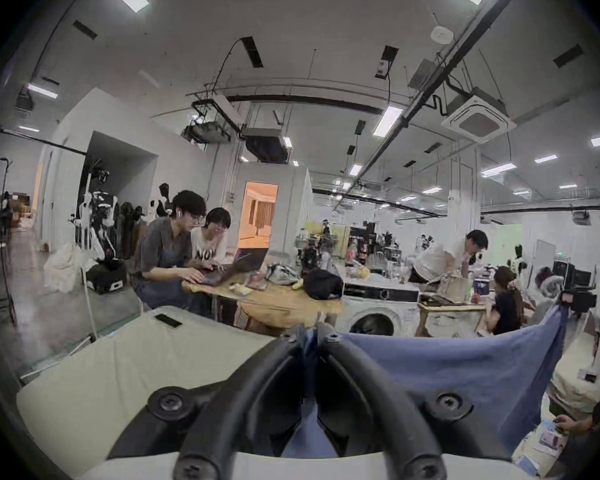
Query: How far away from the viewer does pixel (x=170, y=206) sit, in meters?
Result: 2.975 meters
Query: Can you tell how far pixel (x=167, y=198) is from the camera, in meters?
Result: 2.927 meters
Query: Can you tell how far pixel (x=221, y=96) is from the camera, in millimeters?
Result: 2861 millimeters
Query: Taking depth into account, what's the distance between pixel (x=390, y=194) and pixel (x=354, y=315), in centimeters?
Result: 865.0 centimeters
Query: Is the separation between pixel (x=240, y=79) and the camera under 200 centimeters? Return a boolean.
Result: false
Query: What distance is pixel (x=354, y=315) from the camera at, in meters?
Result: 1.222 meters
